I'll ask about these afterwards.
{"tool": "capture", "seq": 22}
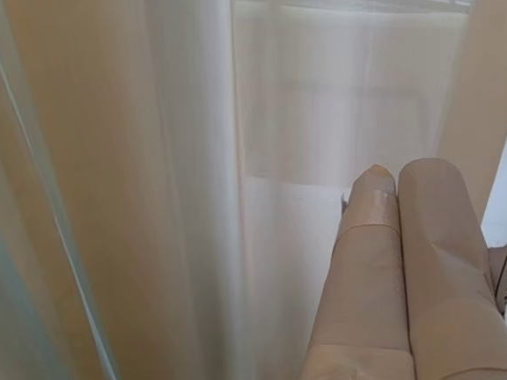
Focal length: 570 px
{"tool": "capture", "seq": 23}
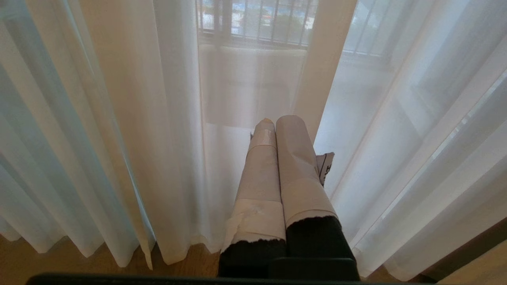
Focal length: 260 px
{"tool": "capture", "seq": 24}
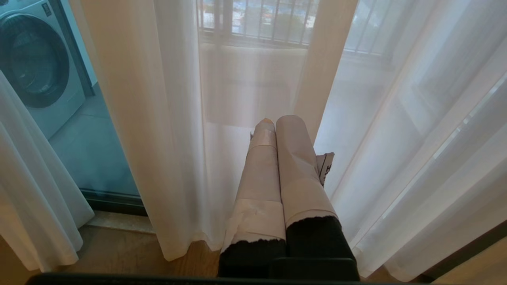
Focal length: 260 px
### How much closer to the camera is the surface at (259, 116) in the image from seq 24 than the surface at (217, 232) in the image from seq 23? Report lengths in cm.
38.1 cm

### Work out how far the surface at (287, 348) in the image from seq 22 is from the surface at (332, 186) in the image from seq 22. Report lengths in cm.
approximately 33.5 cm

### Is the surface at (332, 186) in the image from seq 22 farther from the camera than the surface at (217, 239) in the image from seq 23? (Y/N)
N

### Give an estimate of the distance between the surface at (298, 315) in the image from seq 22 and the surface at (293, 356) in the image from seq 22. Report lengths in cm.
approximately 10.2 cm

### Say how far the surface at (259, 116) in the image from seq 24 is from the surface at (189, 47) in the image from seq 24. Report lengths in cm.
approximately 22.4 cm

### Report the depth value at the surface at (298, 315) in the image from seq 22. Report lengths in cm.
approximately 82.6 cm

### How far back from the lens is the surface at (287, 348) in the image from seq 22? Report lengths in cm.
approximately 88.1 cm

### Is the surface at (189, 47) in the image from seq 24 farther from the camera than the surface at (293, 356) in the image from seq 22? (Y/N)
N

